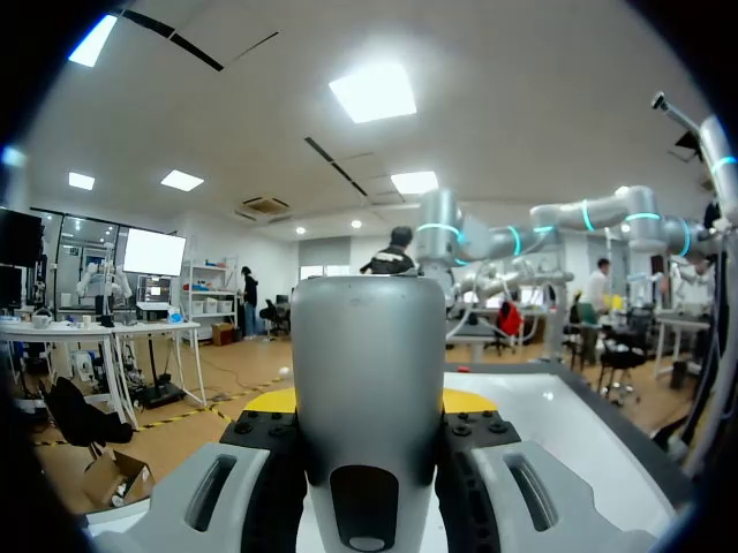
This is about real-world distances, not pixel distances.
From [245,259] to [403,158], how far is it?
395.5cm

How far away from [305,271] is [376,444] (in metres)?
5.922

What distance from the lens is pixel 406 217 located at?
14.961ft

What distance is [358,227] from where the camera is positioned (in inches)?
202.19

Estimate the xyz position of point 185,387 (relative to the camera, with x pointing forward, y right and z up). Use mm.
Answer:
(1762, -1931, -1053)

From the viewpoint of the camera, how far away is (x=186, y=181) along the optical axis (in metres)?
2.567

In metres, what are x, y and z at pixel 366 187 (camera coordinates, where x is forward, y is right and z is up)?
(3.463, -0.129, 1.460)

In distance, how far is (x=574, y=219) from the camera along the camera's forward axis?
21.95 inches

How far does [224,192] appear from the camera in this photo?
10.594 ft

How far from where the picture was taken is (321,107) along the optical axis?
5.703ft

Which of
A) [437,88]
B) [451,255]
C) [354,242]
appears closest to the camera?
[451,255]

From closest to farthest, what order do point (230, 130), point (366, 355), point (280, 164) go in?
point (366, 355) < point (230, 130) < point (280, 164)

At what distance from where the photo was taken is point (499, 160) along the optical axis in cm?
244.1

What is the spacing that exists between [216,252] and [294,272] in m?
2.193

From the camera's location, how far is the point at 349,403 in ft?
0.210

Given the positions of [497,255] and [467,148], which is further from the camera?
[467,148]

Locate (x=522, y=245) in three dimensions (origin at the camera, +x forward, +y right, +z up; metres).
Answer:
(0.640, 0.451, 0.117)

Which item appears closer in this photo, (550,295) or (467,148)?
(550,295)

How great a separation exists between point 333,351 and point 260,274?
5.684 meters

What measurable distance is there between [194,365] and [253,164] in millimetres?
2729

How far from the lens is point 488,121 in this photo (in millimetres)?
1788

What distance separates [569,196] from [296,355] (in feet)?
14.690

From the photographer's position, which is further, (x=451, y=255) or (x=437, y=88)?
(x=437, y=88)
